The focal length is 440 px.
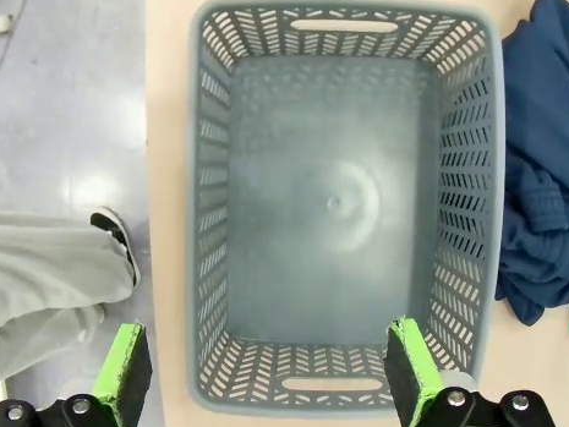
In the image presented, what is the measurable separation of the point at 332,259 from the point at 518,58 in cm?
25.3

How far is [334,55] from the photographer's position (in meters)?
0.397

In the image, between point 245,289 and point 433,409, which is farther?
point 245,289

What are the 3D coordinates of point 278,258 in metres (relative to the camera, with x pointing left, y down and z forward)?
(0.006, 0.043, 0.419)

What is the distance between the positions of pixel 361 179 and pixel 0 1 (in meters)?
1.531

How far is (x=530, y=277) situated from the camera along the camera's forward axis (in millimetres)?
347

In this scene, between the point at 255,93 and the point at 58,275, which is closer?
the point at 255,93

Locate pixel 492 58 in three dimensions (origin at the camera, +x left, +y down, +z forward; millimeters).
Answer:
(-151, -108, 281)

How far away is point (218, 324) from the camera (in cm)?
39.0

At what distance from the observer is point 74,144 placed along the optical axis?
1.263m

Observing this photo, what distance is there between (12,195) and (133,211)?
45.6 cm

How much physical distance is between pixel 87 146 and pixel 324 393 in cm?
117.7

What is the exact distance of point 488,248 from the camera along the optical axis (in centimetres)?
29.9

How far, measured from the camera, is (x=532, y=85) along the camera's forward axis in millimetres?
326

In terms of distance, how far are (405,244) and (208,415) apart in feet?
0.909

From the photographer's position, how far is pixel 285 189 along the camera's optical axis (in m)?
0.412

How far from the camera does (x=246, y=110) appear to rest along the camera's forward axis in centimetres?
40.5

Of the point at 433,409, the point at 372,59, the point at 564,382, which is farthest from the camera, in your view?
the point at 564,382

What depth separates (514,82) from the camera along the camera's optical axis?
33.2 cm

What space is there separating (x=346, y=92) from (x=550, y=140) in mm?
189

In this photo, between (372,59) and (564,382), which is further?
(564,382)

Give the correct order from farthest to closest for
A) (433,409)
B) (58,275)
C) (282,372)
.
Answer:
1. (58,275)
2. (282,372)
3. (433,409)

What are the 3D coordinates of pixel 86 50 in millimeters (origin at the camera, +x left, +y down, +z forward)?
(620, -510, 1234)
